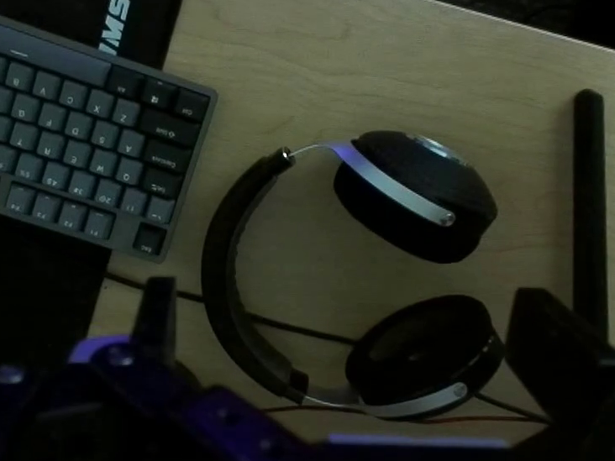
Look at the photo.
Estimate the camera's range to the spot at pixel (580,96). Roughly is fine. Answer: around 48 centimetres
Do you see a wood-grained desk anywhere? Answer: yes
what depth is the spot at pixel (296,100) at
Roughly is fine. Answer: around 46 centimetres
